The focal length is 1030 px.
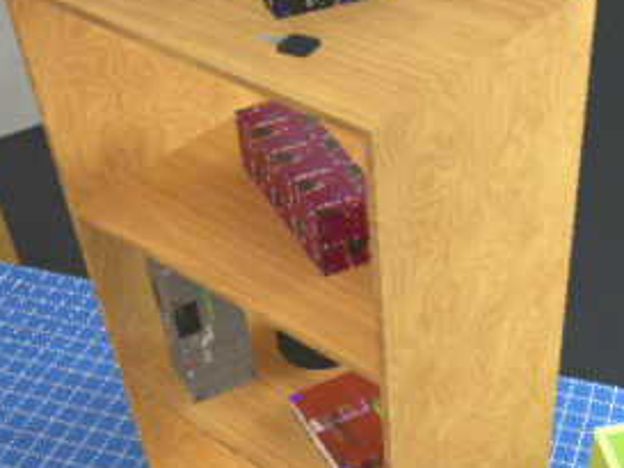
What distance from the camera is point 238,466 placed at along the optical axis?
1.38 metres

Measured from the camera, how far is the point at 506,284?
36.36 inches

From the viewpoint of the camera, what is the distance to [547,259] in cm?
97.2

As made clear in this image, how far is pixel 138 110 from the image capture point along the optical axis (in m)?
1.07

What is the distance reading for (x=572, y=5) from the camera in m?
0.82

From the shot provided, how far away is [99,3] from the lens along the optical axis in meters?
0.86
